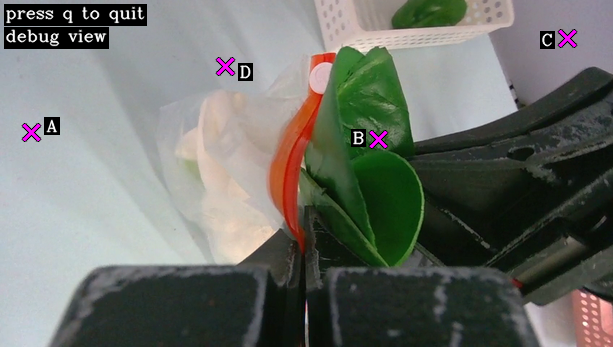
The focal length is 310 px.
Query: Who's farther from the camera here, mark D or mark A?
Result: Mark D is further.
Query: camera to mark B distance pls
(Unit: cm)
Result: Looks like 14.2 centimetres.
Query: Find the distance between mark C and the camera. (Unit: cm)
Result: It's 53.4 centimetres away.
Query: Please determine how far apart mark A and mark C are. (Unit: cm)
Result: About 76.8 centimetres apart.
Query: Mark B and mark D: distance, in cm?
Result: I get 26.5 centimetres.
